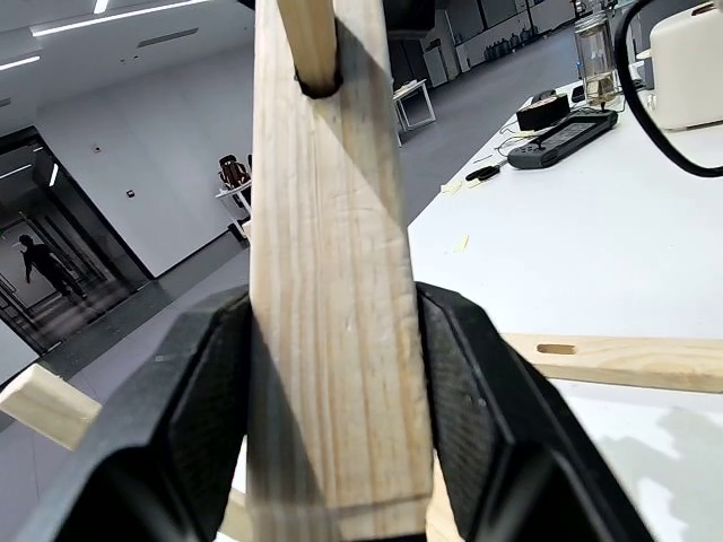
1. The point at (577, 149) closer than 63 inches to the lens? Answer yes or no.
Yes.
2. The point at (303, 382) closer than 6.6 inches to the lens? Answer yes or no.
Yes.
3. The point at (559, 160) closer than 50 inches to the lens? Answer yes or no.
Yes.
4. The point at (320, 381) closer than 4 inches to the lens? Answer yes or no.
Yes.
5. The point at (338, 114) closer than 2.3 inches to the lens? Answer yes or no.
No.
6. The point at (564, 148) closer than 10 inches to the lens? Answer yes or no.
No.
7. distance camera the point at (379, 130)
3.5 inches.
8. Distance of the point at (559, 160) relative to the point at (303, 382)?
32.2 inches.
